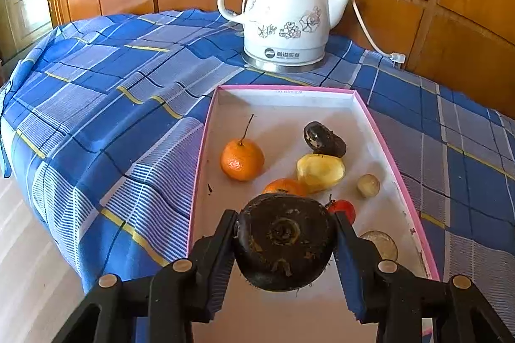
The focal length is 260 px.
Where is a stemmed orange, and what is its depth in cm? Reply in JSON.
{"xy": [243, 159], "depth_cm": 22.9}
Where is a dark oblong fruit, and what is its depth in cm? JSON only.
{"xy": [324, 139], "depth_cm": 25.3}
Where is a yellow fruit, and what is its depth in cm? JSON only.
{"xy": [320, 172], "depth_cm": 22.9}
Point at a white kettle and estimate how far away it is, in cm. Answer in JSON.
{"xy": [286, 24], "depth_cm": 35.9}
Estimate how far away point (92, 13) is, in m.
0.780
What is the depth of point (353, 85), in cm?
40.9
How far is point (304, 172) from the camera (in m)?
0.224
